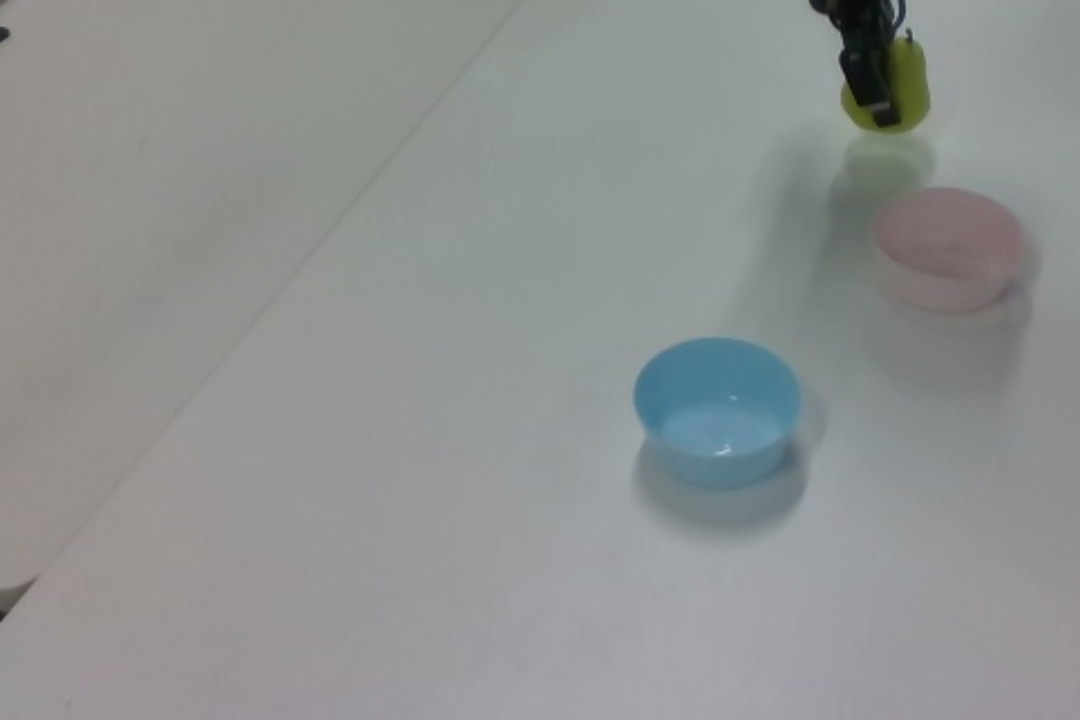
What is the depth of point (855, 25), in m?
1.13
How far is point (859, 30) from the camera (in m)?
1.13
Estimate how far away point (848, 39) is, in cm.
113.6
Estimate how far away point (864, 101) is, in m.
1.15
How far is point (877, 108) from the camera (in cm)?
117.7
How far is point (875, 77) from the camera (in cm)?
112.6
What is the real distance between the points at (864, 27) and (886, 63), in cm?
4.4
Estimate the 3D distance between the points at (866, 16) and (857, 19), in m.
0.01
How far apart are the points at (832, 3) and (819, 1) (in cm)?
1.2
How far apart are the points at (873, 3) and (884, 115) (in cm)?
10.8
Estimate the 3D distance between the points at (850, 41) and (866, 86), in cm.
3.9
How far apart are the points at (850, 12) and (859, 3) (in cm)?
1.1
